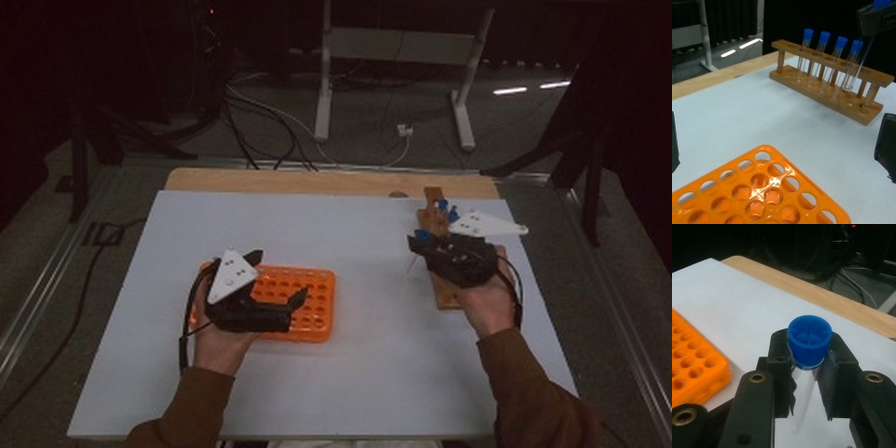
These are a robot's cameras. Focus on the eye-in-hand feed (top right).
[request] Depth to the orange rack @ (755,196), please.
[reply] Somewhere near 7.5 inches.
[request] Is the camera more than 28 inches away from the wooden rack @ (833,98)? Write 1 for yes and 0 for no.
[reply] 0
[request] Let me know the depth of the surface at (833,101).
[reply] It's roughly 16.0 inches from the lens.
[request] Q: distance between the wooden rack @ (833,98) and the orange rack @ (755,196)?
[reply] Approximately 10.7 inches.
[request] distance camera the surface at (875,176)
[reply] 11.5 inches, roughly.
